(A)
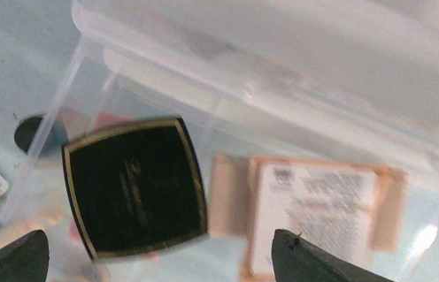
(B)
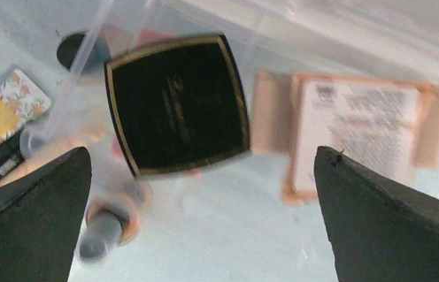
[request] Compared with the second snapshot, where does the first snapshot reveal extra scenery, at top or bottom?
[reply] top
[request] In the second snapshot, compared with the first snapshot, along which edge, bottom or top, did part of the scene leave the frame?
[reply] top
